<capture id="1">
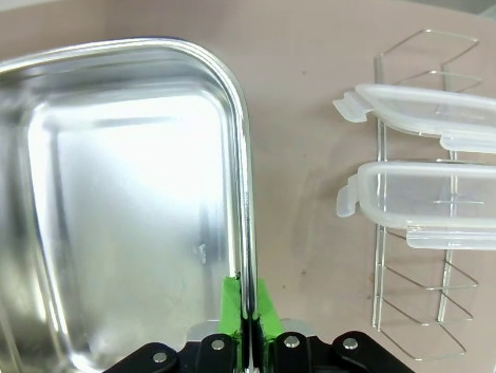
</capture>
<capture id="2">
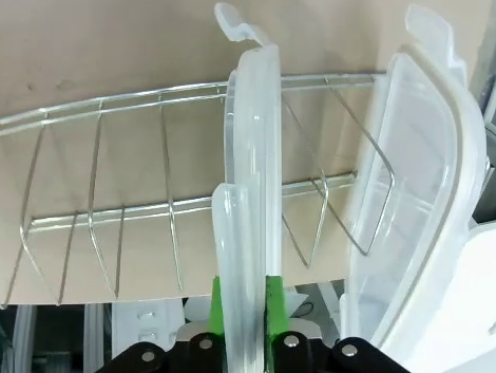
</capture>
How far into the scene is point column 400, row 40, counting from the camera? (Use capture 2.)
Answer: about 9.7 inches
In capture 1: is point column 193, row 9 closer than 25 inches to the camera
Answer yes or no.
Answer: yes
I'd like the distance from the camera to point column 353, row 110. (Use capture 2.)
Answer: about 10.7 inches
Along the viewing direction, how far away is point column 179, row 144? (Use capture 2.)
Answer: about 10.1 inches
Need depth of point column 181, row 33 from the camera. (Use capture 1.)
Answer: about 14.9 inches
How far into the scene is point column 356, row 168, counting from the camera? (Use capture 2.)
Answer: about 12.1 inches
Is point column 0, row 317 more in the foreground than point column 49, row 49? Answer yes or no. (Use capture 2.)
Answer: no
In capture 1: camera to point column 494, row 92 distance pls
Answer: about 15.4 inches
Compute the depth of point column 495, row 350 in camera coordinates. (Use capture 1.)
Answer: about 16.2 inches
